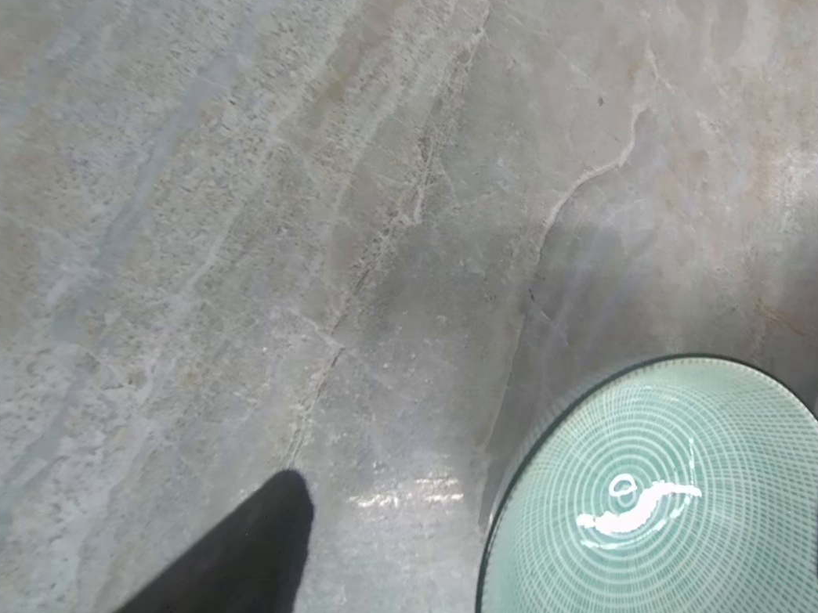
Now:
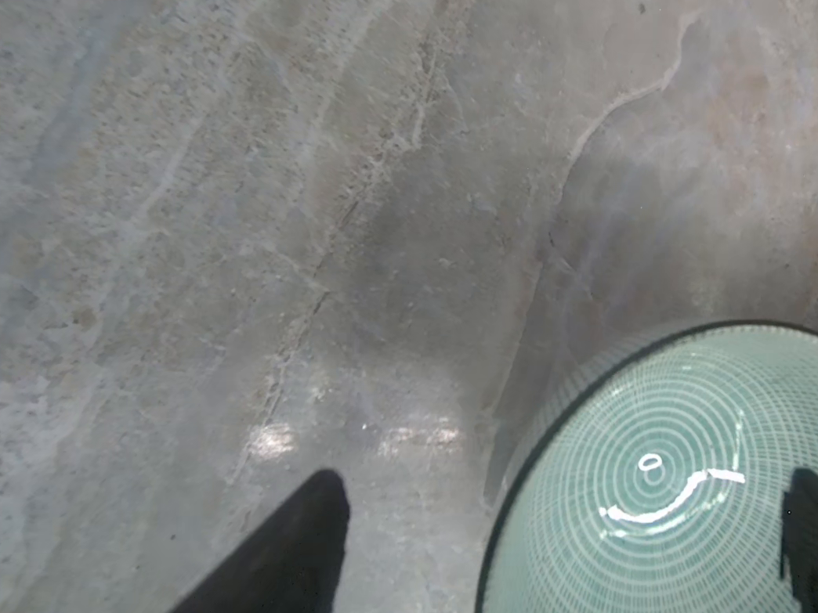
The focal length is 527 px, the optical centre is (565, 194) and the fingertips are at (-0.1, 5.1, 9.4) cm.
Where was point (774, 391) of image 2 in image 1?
[722, 416]
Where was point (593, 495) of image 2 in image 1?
[574, 516]
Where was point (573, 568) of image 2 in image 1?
[557, 583]
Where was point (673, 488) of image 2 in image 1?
[642, 507]
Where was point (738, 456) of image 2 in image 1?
[697, 476]
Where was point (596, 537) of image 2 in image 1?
[577, 554]
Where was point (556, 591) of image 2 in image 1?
[544, 603]
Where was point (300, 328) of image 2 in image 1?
[319, 380]
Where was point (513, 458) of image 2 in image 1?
[500, 485]
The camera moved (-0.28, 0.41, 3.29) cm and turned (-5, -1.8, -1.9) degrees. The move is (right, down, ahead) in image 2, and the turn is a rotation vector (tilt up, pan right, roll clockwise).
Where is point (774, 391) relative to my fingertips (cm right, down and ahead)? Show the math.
Same point in image 1: (722, 416)
Lens distortion: small
With the camera's turn undone = (722, 416) rotated by (5, 1.8, 1.9) degrees = (728, 371)
Shift in x = 728 - 774 = -46 px
Pixels from centre = 728 - 565 = 163 px
Depth = (focal length * move right - pixels from centre * move ahead) / shift = (527 * (-0.28) - 163 * 3.29) / (-46) = (-147.56 - 536.27) / (-46) = -683.83 / (-46) = 14.9 cm
Right of the camera ~ 5.9 cm
Down from the camera ~ 5.2 cm
Offset = (right, down, depth) - fingertips = (5.9, 5.2, 14.9) - (-0.1, 5.1, 9.4) = (6.0, 0.1, 5.5) cm
Between the fingers? no
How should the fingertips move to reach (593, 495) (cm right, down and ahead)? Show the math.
Same point in image 1: (574, 516)
Lens distortion: small, but non-square pixels can throw off triangulation
Estimated depth ~ 16.0 cm
Right of the camera ~ 0.8 cm
Down from the camera ~ 8.5 cm
Offset = (right, down, depth) - fingertips = (0.8, 8.5, 16.0) - (-0.1, 5.1, 9.4) = (0.9, 3.4, 6.6) cm
Between the fingers? no
